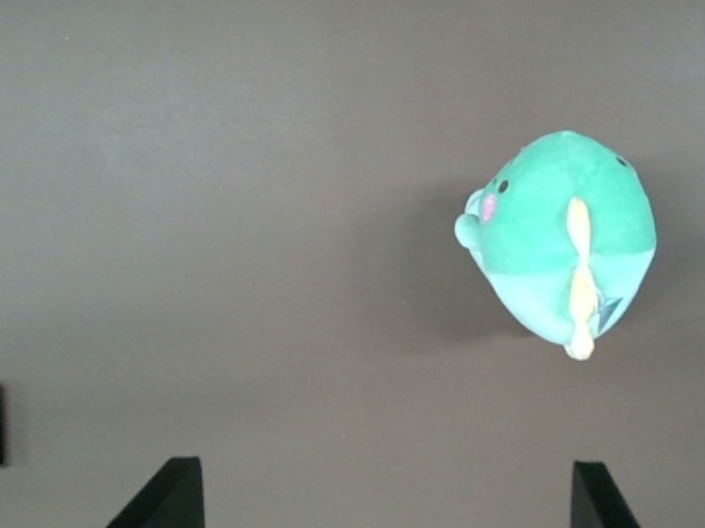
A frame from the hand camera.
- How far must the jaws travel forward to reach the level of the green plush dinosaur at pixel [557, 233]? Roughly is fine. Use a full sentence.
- The approach-axis offset between the TCP and the green plush dinosaur at pixel [557, 233] is 7 inches.
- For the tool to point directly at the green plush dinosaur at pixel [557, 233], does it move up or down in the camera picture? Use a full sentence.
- To point straight at the green plush dinosaur at pixel [557, 233], the robot's hand shifts in its camera picture up.
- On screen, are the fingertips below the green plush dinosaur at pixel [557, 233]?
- Yes.
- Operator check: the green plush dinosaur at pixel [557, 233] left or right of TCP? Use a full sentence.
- To reach the green plush dinosaur at pixel [557, 233], the hand has to go right.
